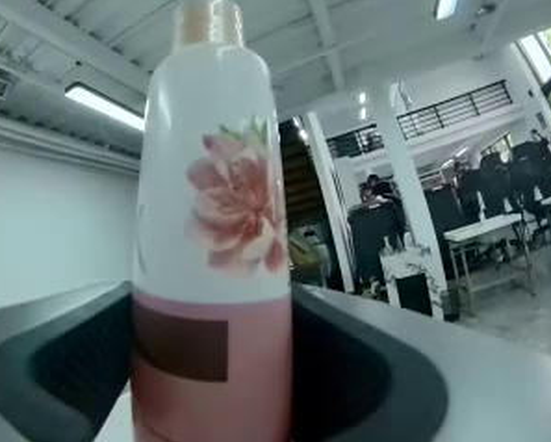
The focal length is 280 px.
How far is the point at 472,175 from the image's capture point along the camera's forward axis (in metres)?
3.328

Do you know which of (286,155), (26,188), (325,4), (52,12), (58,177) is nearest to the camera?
(52,12)

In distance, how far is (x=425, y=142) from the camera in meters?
7.574

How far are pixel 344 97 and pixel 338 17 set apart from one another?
3.916 ft

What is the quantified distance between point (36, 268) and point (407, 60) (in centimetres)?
491.9

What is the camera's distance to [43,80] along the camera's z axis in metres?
1.736

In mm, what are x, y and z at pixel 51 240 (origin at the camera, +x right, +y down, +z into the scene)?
(-2543, 354, 2648)

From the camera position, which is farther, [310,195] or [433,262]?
[310,195]

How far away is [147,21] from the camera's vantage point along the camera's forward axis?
1.612 m

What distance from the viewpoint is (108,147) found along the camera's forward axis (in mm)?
3540

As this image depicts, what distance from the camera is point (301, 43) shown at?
95.15 inches

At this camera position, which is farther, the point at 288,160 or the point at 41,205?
the point at 288,160

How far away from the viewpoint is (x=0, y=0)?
2.655 feet

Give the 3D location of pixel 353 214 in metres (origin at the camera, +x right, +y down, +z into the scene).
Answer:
(0.937, -0.063, 3.455)

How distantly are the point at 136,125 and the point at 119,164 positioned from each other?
1218mm

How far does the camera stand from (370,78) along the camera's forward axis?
3109 millimetres

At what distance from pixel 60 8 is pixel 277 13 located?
67.68 inches

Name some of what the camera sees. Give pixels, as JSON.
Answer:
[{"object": "bottle", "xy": [210, 299]}]
